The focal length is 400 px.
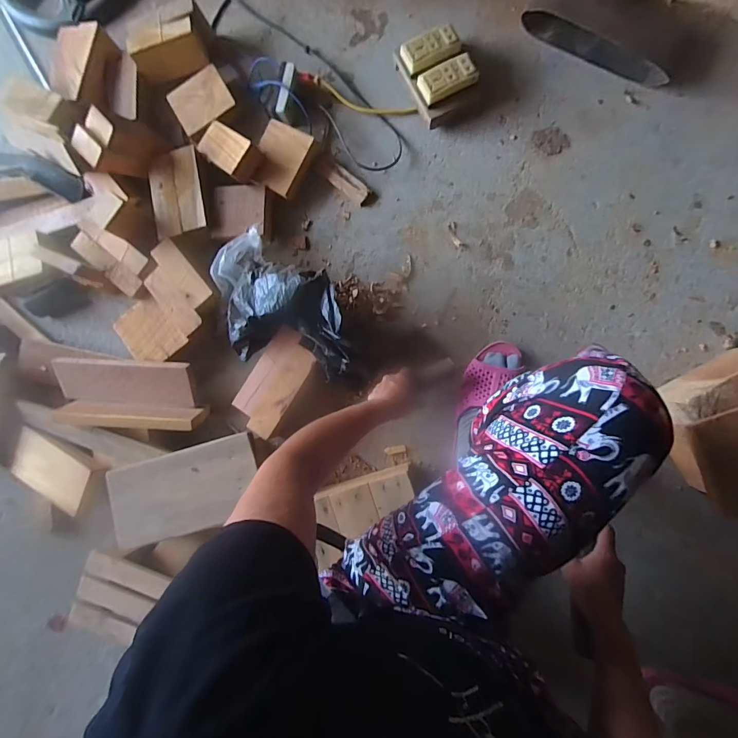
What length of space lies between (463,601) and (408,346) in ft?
1.540

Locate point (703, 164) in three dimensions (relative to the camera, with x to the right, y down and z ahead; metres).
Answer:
(0.598, -0.365, 0.722)

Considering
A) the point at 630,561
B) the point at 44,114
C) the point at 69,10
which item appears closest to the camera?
the point at 630,561

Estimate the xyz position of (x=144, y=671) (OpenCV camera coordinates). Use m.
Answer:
(-0.097, 0.130, 0.174)

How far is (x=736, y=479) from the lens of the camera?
1.689ft

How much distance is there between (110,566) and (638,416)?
85.6 cm

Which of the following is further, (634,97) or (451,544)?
(634,97)

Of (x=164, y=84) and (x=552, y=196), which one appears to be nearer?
(x=552, y=196)

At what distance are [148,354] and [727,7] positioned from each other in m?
1.201

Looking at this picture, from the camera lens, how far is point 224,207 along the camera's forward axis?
0.797 m

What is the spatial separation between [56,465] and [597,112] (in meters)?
1.248

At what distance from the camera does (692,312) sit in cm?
70.7

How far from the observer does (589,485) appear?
29.3 centimetres

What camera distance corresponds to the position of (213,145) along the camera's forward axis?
0.800 meters

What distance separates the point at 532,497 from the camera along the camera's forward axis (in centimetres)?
31.0

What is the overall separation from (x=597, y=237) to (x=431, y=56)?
444 mm

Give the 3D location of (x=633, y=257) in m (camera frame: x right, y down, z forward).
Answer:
(0.473, -0.199, 0.722)

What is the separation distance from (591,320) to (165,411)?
0.817 m

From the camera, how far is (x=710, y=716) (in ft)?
1.941

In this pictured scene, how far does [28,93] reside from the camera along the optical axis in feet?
2.606

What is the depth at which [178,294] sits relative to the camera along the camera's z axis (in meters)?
0.765

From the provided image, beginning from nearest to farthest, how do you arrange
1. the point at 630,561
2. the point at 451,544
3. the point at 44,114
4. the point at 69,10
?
1. the point at 451,544
2. the point at 630,561
3. the point at 44,114
4. the point at 69,10
